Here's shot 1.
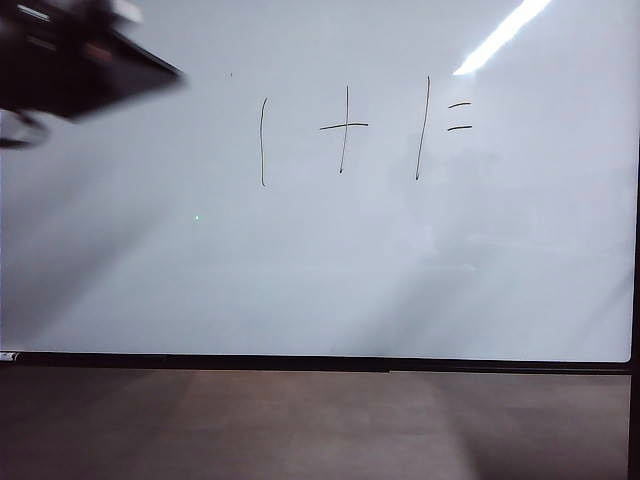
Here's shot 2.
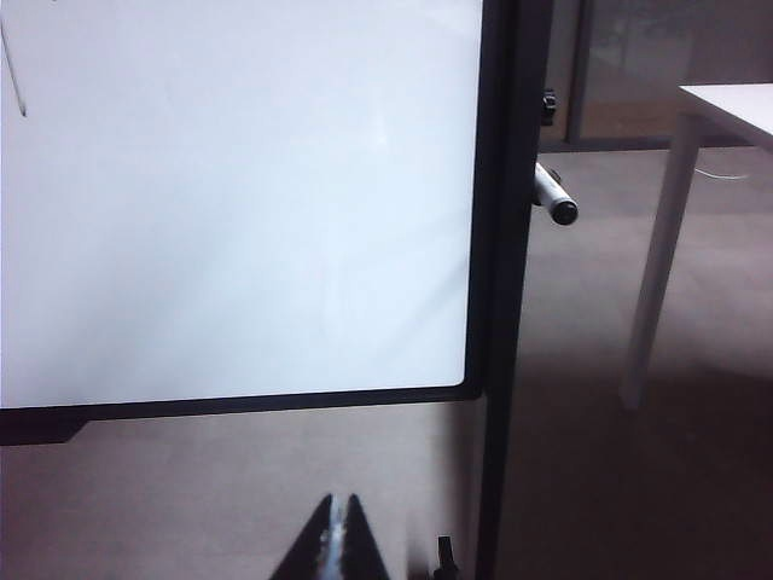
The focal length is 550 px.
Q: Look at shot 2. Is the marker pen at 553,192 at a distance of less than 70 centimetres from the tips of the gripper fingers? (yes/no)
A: yes
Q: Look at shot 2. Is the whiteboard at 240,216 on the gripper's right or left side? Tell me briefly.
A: Left, as far as I can tell.
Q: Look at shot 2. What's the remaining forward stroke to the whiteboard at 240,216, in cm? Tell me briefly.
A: About 27.5 centimetres.
